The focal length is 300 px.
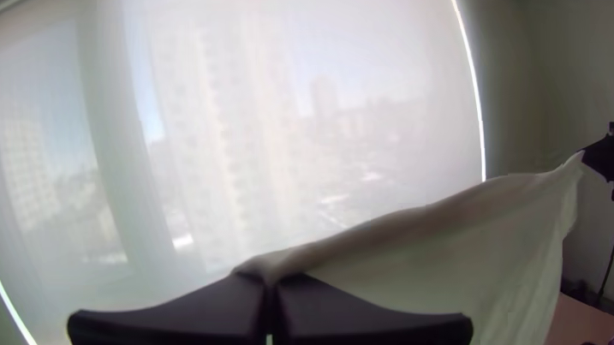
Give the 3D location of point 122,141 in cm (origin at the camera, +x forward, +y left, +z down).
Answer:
(63.7, 46.1, -8.6)

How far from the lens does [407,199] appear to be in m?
1.009

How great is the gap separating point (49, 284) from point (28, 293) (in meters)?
0.098

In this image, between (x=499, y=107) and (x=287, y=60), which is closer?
(x=287, y=60)

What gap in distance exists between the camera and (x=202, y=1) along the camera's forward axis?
26.31 inches

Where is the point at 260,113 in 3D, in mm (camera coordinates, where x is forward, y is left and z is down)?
(773, 121, -159)

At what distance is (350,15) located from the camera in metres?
0.840

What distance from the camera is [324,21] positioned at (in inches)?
31.85

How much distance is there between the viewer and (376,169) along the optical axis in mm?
940

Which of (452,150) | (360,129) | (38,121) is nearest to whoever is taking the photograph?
(38,121)

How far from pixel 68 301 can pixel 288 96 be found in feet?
2.911

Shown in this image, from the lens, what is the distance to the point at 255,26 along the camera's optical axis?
2.412ft

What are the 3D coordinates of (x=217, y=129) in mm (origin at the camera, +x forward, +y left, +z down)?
(734, 227, -113)

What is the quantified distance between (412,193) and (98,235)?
1.012 m

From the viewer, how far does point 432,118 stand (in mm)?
1014

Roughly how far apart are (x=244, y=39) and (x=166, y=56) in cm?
21.2

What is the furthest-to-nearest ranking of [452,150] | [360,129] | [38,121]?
[452,150]
[360,129]
[38,121]

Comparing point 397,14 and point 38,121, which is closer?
point 38,121

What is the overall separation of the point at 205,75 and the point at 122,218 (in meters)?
0.435

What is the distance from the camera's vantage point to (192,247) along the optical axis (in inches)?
29.11

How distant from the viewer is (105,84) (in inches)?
23.66

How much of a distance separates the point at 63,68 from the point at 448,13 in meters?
1.363
